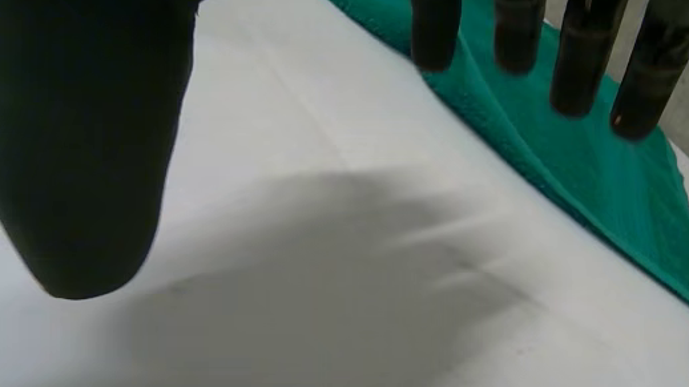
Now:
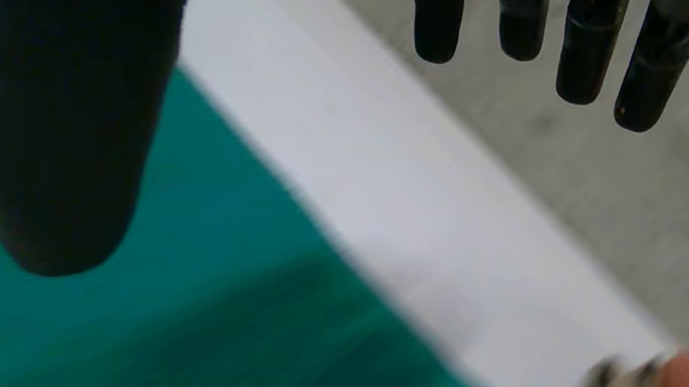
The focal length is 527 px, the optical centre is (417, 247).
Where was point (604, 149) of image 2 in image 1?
out of view
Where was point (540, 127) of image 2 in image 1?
out of view
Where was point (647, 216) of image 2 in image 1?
out of view
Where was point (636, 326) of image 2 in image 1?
out of view
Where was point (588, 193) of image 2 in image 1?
out of view
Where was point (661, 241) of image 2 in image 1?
out of view
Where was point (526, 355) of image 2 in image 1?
out of view
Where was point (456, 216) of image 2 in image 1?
out of view
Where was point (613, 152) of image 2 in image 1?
out of view
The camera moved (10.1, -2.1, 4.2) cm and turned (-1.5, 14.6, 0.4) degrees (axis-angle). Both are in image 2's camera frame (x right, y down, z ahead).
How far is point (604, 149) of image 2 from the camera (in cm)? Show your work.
Same point in image 1: out of view, so can't triangulate
Depth ≈ 57.4 cm
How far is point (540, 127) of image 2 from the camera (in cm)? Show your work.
Same point in image 1: out of view, so can't triangulate
Depth ≈ 59.9 cm
